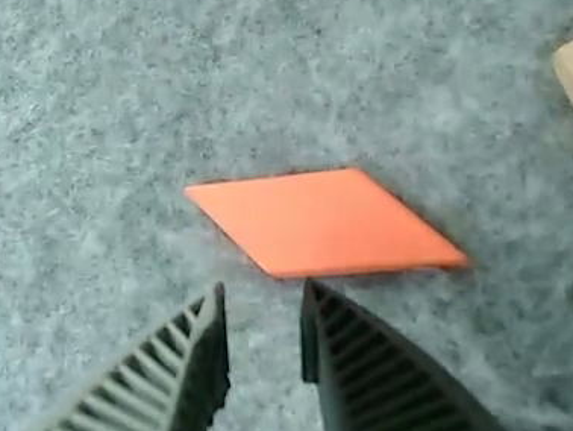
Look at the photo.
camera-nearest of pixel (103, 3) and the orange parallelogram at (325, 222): orange parallelogram at (325, 222)
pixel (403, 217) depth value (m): 0.154
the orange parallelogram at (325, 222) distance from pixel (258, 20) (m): 0.064
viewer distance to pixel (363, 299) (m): 0.160
